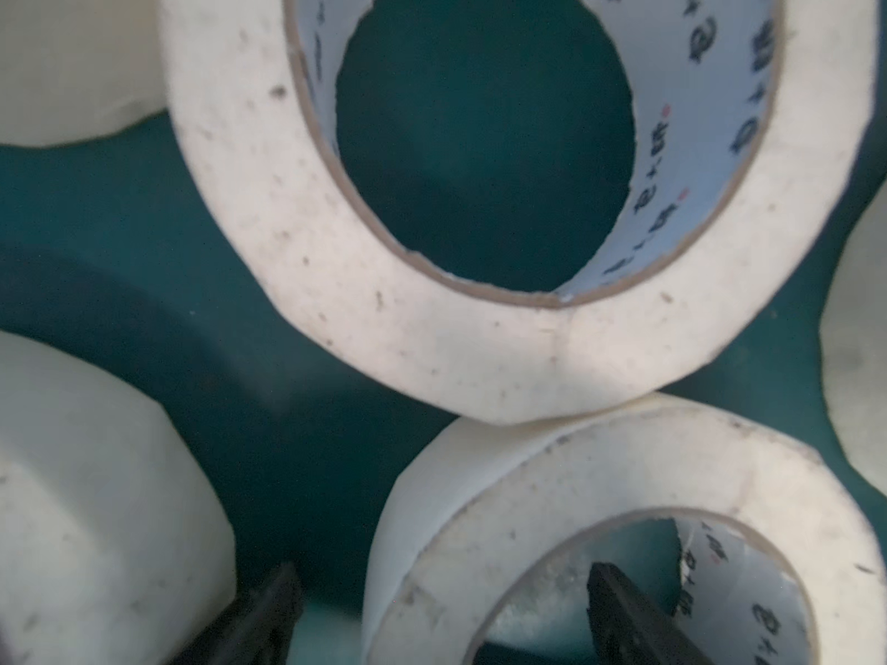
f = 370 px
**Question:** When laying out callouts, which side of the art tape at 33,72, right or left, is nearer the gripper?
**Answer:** right

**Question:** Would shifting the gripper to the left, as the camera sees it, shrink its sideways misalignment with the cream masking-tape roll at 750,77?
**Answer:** no

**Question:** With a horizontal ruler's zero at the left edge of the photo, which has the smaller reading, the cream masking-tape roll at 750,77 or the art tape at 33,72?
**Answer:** the art tape

